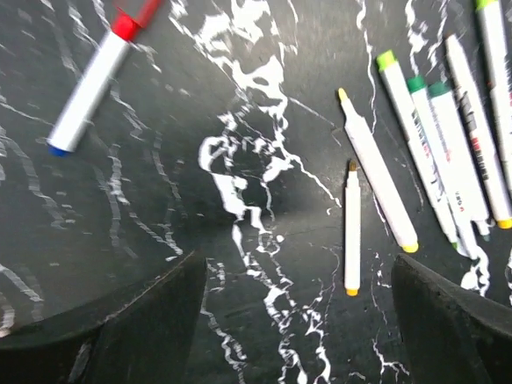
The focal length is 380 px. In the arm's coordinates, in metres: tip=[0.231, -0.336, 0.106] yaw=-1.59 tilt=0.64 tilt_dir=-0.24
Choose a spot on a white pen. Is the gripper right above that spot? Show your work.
White pen: at (356, 125)
Spot straight below the gripper: (276, 209)
Gap right in the image: about 0.047 m
Gap up in the image: about 0.050 m
Image right, in the arm's axes = (cos(yaw), sin(yaw)) = (cos(-1.59), sin(-1.59)) = (-0.019, -1.000)
Image up, in the arm's axes = (-sin(yaw), cos(yaw)) = (1.000, -0.019)
Move = gap right * image right + gap up * image up = 0.047 * (-0.019, -1.000) + 0.050 * (1.000, -0.019) = (0.049, -0.048) m
Goal = tip + move = (0.231, -0.336) + (0.049, -0.048) = (0.280, -0.384) m
Length of the move = sqrt(0.049^2 + (-0.048)^2) = 0.069 m
Lined up (within 0.02 m)? 0.069 >= 0.02, so no
